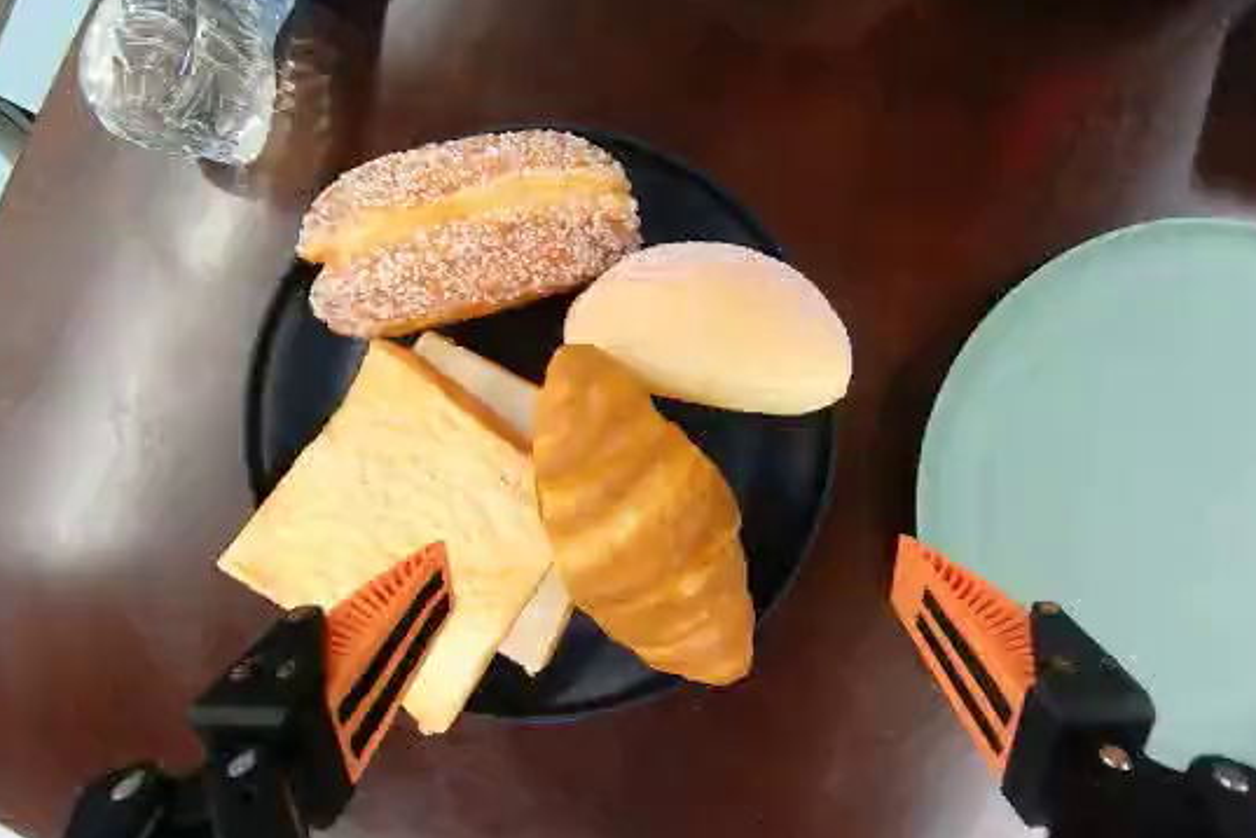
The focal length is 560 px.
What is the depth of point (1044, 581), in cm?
24.8
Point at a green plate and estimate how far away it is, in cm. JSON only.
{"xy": [1161, 445], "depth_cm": 24.9}
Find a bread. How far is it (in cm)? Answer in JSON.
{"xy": [637, 509], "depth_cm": 18.4}
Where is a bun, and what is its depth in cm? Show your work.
Location: (721, 324)
Endpoints: (581, 295), (849, 352)
Span in the image = √((849 - 581)² + (352 - 295)²) = 274 px
Actual span ≈ 10.6 cm
Depth = focal length · actual span / span in the image = 560 · 10.6 / 274 = 21.7 cm
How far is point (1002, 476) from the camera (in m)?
0.249
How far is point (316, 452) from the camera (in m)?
0.221
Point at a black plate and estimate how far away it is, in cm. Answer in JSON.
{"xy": [773, 457], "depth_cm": 25.0}
